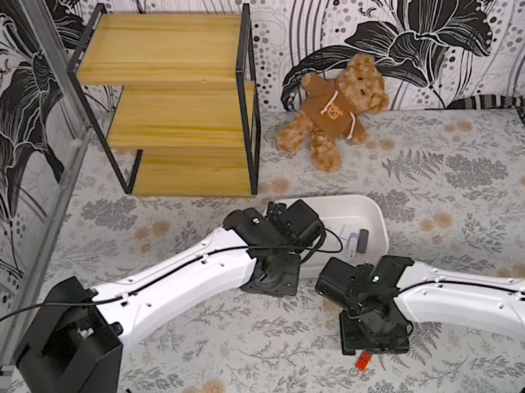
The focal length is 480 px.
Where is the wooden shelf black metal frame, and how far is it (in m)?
(176, 110), 1.015 m
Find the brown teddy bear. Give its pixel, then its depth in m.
(334, 108), 1.120 m
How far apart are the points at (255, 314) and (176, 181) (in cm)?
35.5
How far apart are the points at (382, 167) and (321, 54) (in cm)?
30.7
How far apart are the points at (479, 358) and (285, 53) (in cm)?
76.0
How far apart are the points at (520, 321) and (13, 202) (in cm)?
94.4
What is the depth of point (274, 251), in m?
0.581
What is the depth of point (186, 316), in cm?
90.4
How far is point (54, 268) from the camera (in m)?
0.968
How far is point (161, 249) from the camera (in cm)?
99.4
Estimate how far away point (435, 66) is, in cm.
117.6
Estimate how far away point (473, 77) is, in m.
1.202
